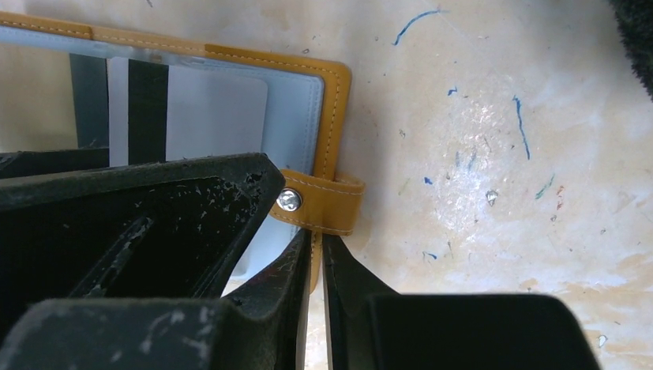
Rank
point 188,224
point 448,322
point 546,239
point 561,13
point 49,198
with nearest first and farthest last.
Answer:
point 448,322 < point 49,198 < point 188,224 < point 561,13 < point 546,239

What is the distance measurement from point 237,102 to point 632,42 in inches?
4.70

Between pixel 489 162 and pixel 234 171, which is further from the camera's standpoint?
pixel 489 162

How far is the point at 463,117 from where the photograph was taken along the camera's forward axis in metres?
0.13

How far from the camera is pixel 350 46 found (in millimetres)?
127

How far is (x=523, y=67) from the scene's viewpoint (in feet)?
0.39

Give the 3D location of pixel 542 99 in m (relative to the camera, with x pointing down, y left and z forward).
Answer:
(-0.031, -0.077, 0.121)

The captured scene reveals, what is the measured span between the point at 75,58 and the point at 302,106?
94mm

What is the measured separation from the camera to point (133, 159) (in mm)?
140

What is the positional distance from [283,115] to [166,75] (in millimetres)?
49

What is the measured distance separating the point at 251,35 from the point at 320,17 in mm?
27

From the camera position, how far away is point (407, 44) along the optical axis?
0.12 metres

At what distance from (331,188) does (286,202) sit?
0.059ft

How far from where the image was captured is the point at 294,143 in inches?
5.41

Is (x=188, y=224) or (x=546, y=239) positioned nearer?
(x=188, y=224)

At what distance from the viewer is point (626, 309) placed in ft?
0.47

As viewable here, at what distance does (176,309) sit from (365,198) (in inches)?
4.57

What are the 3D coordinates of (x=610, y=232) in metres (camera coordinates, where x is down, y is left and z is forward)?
(0.019, -0.112, 0.133)

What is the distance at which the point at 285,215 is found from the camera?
13.1 cm

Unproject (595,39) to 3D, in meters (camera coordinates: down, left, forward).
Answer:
(-0.049, -0.090, 0.113)

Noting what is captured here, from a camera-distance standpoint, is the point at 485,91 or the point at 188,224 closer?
the point at 188,224

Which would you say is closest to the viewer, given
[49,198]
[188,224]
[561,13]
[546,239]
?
[49,198]

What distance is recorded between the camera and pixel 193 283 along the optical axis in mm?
82
